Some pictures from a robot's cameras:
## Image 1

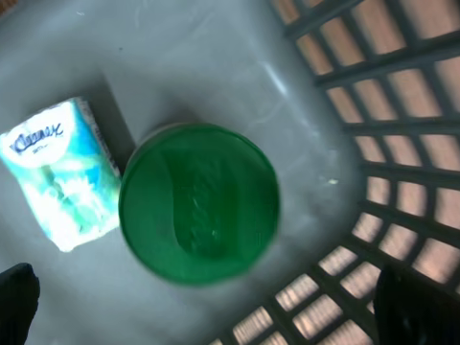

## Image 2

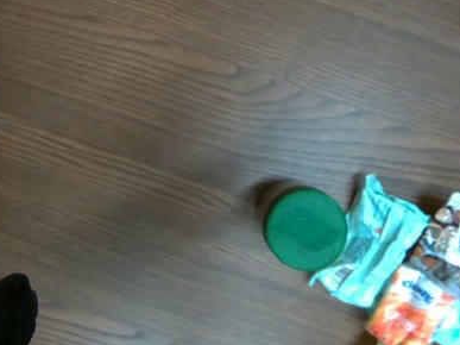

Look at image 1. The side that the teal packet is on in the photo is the left.
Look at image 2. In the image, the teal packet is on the right.
